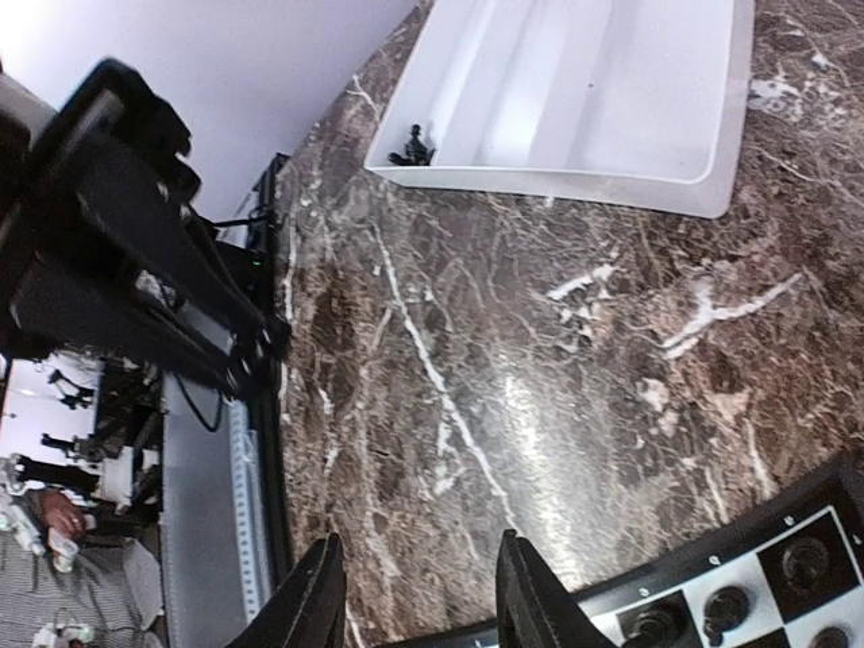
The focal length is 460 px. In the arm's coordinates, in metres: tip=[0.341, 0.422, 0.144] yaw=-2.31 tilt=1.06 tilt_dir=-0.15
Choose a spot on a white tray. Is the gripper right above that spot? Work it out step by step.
White tray: pixel (583, 100)
Going straight down, the gripper lands at: (627, 515)
Gap right in the picture ≈ 0.018 m (as if seen from straight overhead; perspective puts the point's pixel left of the landing spot)
Gap up in the picture ≈ 0.229 m
Picture right, in the arm's axes = (cos(yaw), sin(yaw)) = (cos(-2.31), sin(-2.31)) = (-0.674, -0.739)
Picture up, in the arm's axes = (-sin(yaw), cos(yaw)) = (0.739, -0.674)
Move = gap right * picture right + gap up * picture up = 0.018 * (-0.674, -0.739) + 0.229 * (0.739, -0.674) = (0.157, -0.168) m
Goal = tip + move = (0.341, 0.422) + (0.157, -0.168) = (0.498, 0.254) m
Distance to move = sqrt(0.157^2 + (-0.168)^2) = 0.230 m
Lined up (within 0.02 m)? 0.230 >= 0.02, so no
